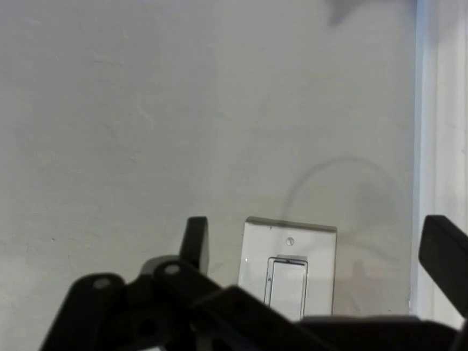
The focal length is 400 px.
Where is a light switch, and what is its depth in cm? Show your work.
Location: (318, 264)
Opposite edges: (240, 264), (334, 276)
Size in pixels = √((334 - 240)² + (276 - 264)²) = 95 px
Physical size ≈ 7.9 cm
Distance = focal length × physical size / size in pixels = 400 × 7.9 / 95 = 33.3 cm
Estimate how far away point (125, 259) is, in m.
0.34
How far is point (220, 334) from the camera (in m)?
0.09
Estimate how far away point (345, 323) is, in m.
0.10
